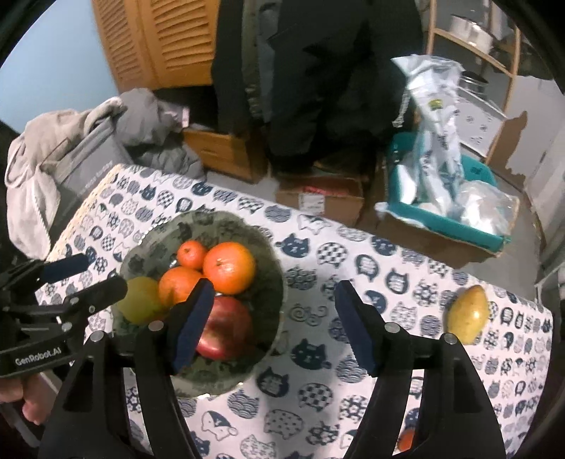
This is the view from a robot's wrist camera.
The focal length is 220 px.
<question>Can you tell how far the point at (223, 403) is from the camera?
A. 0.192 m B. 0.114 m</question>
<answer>A</answer>
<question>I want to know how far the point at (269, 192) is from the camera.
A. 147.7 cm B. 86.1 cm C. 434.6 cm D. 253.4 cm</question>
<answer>B</answer>
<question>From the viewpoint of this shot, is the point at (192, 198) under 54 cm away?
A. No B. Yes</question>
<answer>B</answer>
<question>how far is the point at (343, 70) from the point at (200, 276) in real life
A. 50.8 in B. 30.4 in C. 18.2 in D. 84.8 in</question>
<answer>C</answer>
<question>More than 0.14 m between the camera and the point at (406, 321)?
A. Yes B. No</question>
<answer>A</answer>
